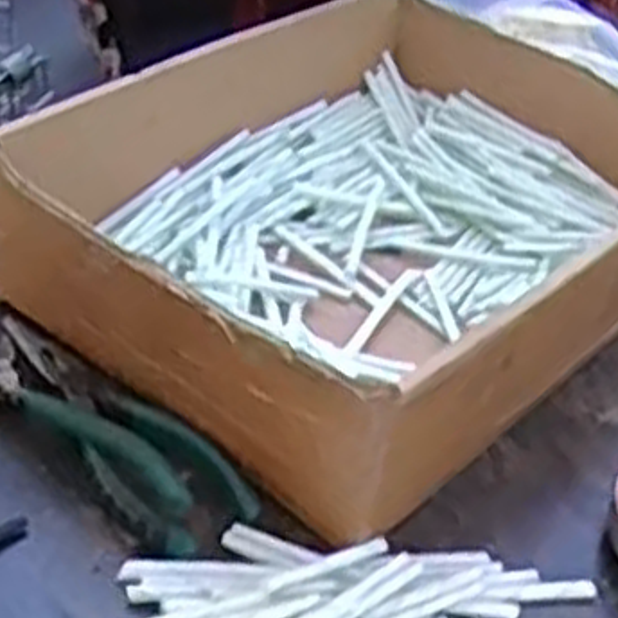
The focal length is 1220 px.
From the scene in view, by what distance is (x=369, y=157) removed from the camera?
27.99 inches

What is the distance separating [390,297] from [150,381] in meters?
0.145

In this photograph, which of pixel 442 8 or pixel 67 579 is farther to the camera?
pixel 442 8

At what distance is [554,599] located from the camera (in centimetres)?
50.0

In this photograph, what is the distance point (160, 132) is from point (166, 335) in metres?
0.150

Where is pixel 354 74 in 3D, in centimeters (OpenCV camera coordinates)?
(2.8, -14.2, 73.7)

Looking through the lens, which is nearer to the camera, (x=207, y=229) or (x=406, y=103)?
(x=207, y=229)

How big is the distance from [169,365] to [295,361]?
91 mm

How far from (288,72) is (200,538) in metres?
0.297

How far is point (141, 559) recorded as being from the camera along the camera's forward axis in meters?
0.485

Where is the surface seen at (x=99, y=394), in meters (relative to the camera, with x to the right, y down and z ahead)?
(-0.092, 0.037, 0.544)

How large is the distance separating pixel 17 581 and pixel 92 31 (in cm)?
80.9

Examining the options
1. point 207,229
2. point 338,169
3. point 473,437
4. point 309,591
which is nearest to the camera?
point 309,591

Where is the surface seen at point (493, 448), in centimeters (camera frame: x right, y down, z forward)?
(8.4, 6.4, 56.3)

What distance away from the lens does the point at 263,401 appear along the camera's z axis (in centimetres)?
49.4

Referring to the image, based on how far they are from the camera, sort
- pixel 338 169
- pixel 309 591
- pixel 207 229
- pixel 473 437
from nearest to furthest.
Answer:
pixel 309 591, pixel 473 437, pixel 207 229, pixel 338 169

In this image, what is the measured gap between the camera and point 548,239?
0.659 metres

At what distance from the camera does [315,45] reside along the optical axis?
27.68 inches

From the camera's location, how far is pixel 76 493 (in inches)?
20.01

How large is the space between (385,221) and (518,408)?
0.521ft

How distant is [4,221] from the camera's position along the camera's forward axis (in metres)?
0.570

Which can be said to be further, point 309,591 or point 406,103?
point 406,103

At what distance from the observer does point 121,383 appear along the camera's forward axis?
56.5cm
